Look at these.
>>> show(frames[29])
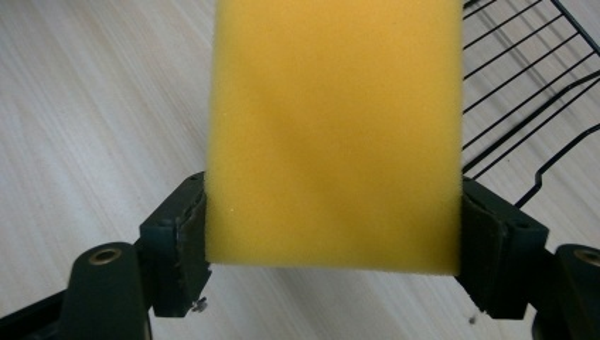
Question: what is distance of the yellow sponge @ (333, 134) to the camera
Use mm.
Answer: From where the picture was taken, the yellow sponge @ (333, 134) is about 77mm away.

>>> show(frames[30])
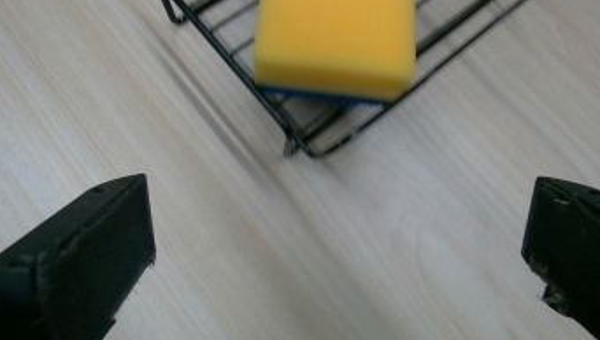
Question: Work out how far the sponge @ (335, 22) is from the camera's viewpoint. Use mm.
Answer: Measured from the camera, the sponge @ (335, 22) is 155mm away.

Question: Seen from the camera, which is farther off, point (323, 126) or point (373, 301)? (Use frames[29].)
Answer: Between point (323, 126) and point (373, 301), the one lying at greater depth is point (373, 301).

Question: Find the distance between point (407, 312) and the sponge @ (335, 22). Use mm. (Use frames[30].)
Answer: The actual distance between point (407, 312) and the sponge @ (335, 22) is close to 150mm.

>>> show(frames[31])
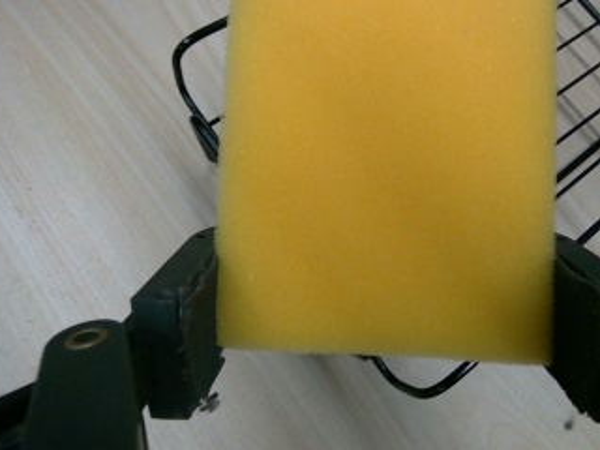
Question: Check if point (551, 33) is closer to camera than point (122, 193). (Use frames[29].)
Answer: No

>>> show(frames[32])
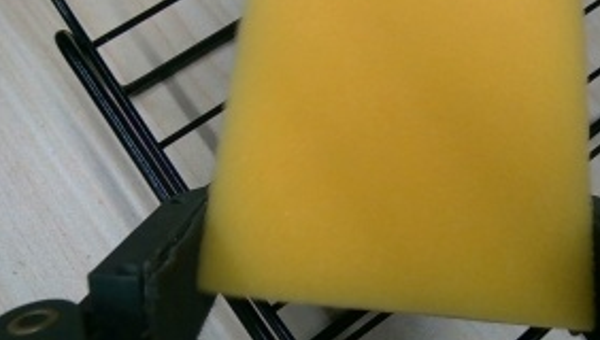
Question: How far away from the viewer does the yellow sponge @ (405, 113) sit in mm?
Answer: The yellow sponge @ (405, 113) appears at a camera distance of 77mm.

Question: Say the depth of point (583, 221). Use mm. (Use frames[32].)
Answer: The distance between the lens and point (583, 221) is 73mm.

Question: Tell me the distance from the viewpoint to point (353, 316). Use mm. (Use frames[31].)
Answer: Relative to the camera, point (353, 316) sits at a depth of 77mm.

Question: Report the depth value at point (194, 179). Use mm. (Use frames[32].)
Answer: The camera depth at point (194, 179) is 161mm.

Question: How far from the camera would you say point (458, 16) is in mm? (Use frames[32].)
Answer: In camera coordinates, point (458, 16) has a depth of 78mm.

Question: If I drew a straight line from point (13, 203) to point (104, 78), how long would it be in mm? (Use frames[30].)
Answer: The Euclidean distance from point (13, 203) to point (104, 78) measures 82mm.

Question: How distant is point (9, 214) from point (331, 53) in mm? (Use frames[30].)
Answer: The 3D distance between point (331, 53) and point (9, 214) comes to 181mm.

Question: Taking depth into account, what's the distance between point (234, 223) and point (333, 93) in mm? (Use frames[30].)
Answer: Point (333, 93) lies at a distance from point (234, 223) of about 88mm.

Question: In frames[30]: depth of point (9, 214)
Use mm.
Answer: The distance between the lens and point (9, 214) is 195mm.

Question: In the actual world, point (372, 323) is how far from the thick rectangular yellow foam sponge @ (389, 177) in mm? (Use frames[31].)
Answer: The 3D distance between point (372, 323) and the thick rectangular yellow foam sponge @ (389, 177) comes to 28mm.

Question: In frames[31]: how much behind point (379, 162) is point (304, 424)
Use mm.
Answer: The depth gap between point (379, 162) and the farther point (304, 424) is 94mm.

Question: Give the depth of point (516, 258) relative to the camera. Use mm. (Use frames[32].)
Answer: Relative to the camera, point (516, 258) sits at a depth of 72mm.

